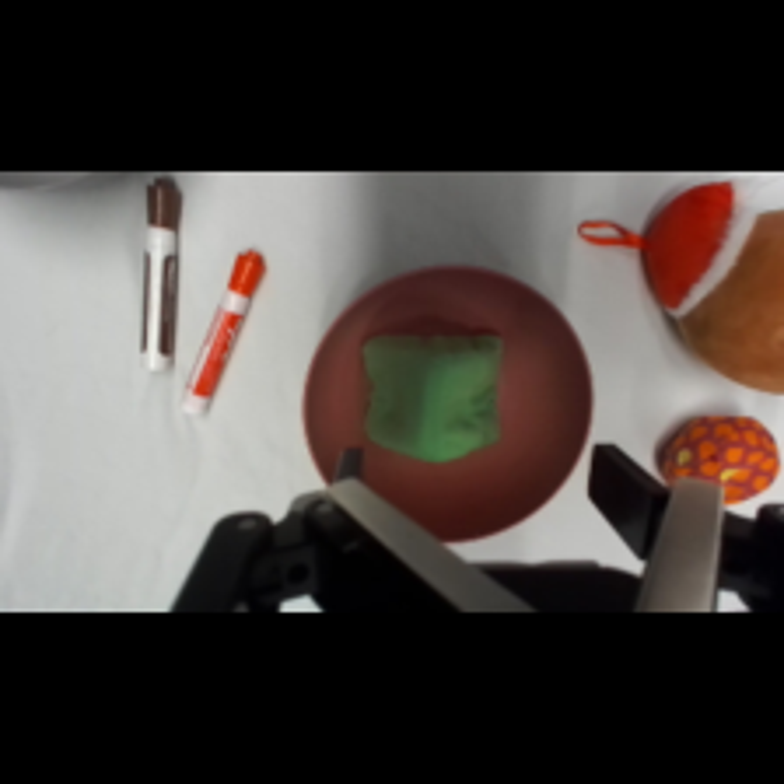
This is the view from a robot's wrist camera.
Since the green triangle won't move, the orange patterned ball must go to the left in the image to meet it.
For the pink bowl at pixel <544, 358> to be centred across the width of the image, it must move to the left.
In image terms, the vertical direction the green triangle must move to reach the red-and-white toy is up.
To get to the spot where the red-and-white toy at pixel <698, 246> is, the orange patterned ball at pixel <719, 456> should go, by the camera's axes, 4.0cm left, 12.9cm up and 3.5cm back.
